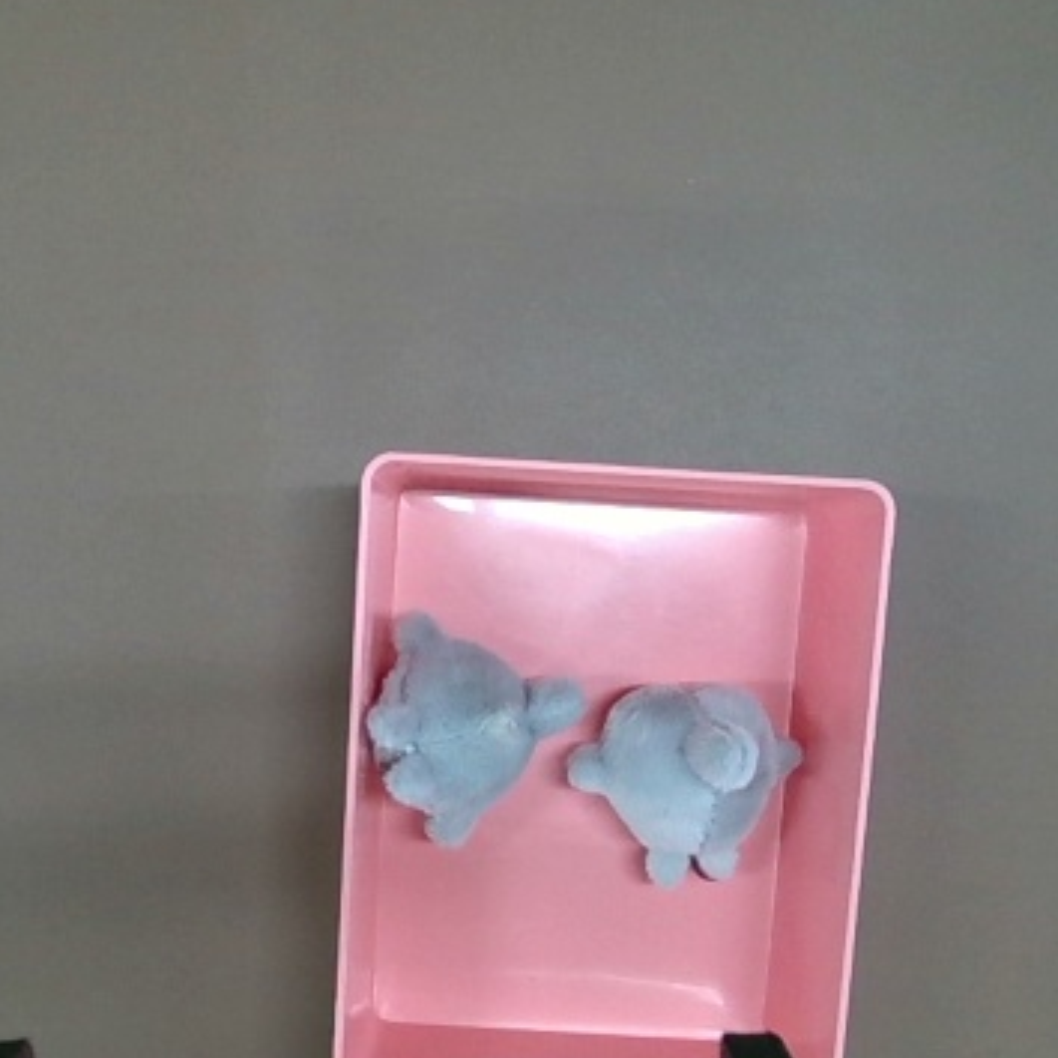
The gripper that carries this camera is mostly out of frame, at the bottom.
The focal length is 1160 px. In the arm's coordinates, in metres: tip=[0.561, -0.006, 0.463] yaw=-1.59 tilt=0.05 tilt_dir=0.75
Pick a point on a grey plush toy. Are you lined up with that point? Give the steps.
Grey plush toy: at (458, 721)
Going straight down, the gripper lands at: (453, 693)
Gap right in the picture: about 0.003 m
Gap up in the picture: about -0.013 m
Picture right, in the arm's axes = (cos(yaw), sin(yaw)) = (cos(-1.59), sin(-1.59)) = (-0.019, -1.000)
Picture up, in the arm's axes = (-sin(yaw), cos(yaw)) = (1.000, -0.019)
Move = gap right * picture right + gap up * picture up = 0.003 * (-0.019, -1.000) + (-0.013) * (1.000, -0.019) = (-0.013, -0.003) m
Goal = tip + move = (0.561, -0.006) + (-0.013, -0.003) = (0.548, -0.009) m
Length of the move = sqrt((-0.013)^2 + (-0.003)^2) = 0.013 m
Lined up (within 0.02 m)? 0.013 < 0.02, so yes
